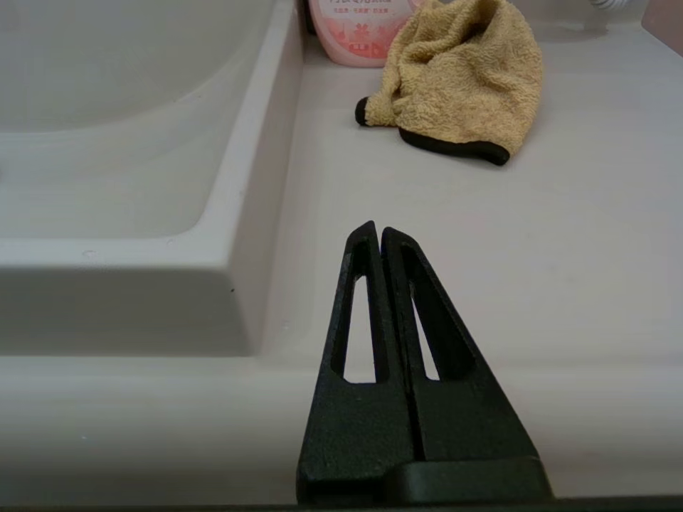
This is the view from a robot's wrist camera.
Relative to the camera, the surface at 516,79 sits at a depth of 0.319 m.
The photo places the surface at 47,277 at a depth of 0.171 m.
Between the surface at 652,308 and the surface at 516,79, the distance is 0.183 m.
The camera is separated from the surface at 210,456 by 0.186 m.
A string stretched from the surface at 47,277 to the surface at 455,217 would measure 0.206 m.
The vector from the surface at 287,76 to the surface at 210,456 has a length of 0.255 m.
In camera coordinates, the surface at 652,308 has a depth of 0.221 m.
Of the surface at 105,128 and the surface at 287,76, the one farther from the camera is the surface at 105,128.
